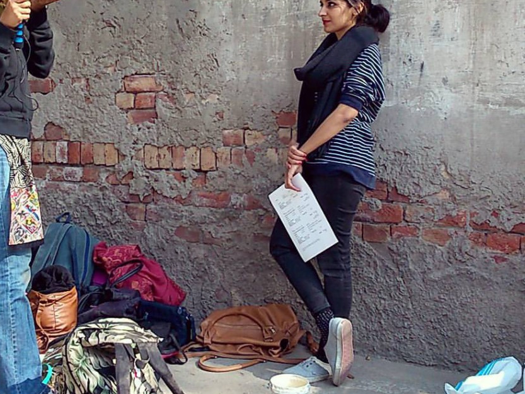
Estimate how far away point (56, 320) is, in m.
3.48
